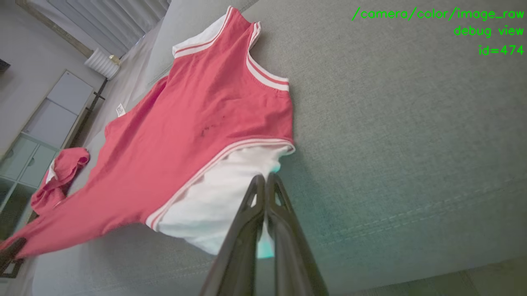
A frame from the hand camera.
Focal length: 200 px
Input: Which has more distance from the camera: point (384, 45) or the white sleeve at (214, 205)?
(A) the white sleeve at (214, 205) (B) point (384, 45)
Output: B
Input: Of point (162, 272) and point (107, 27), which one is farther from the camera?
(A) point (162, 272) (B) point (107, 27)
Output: B
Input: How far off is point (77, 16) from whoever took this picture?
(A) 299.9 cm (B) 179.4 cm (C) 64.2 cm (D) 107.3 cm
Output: A
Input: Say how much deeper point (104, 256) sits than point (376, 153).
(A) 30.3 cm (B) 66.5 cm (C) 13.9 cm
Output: C
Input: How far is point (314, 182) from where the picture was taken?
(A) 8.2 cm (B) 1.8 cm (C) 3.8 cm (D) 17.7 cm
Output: D
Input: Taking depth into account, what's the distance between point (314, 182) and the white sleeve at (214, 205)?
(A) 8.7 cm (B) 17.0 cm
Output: A
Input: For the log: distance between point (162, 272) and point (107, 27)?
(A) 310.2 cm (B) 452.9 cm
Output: B
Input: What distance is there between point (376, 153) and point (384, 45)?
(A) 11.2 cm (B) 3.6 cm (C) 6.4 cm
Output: A
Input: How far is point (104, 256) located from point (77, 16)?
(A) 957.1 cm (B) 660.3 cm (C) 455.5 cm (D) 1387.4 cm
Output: C
